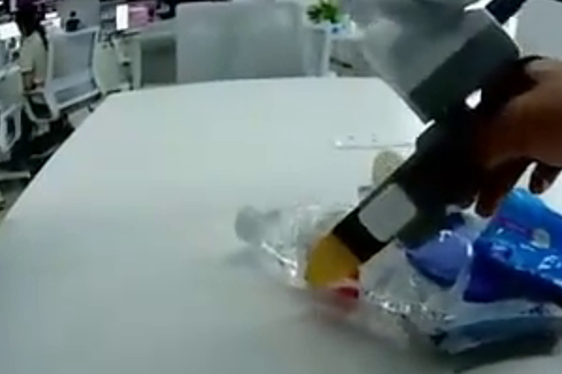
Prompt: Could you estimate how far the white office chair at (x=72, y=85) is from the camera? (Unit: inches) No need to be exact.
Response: 82

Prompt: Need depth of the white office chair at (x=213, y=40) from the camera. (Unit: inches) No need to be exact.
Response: 44

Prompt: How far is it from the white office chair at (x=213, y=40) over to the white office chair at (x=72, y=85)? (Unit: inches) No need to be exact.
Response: 69

